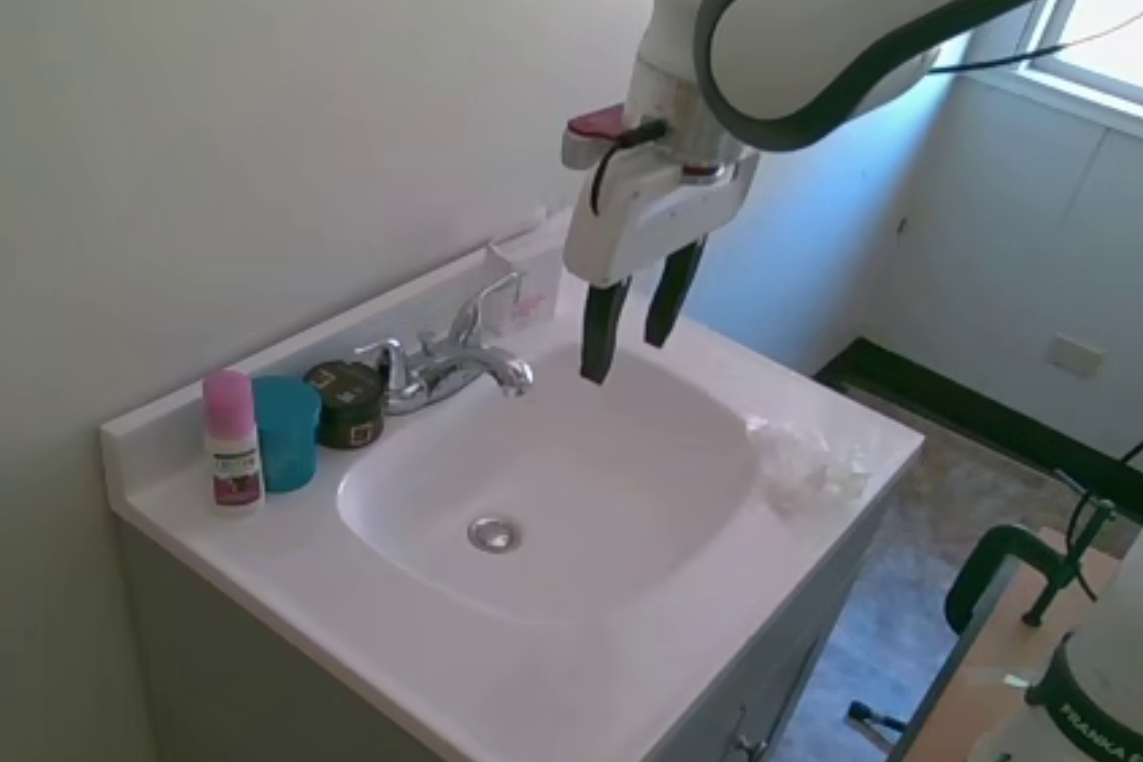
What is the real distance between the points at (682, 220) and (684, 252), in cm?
6.3
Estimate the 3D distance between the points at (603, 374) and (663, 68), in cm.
21.3
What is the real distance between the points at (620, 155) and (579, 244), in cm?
6.1
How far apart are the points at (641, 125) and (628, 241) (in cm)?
7.4
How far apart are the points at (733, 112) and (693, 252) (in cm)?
23.6
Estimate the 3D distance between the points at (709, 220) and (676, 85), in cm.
13.4
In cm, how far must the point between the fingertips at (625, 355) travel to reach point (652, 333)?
4.0
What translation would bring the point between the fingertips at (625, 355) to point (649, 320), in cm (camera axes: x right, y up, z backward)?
2.1, 3.1, -2.0
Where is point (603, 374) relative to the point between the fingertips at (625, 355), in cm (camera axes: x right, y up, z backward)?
-1.9, -2.1, 4.1
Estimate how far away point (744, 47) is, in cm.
53.8
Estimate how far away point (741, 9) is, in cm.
53.5
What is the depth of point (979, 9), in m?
0.494
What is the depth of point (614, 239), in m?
0.671
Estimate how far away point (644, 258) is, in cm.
71.9
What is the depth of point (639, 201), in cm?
67.0
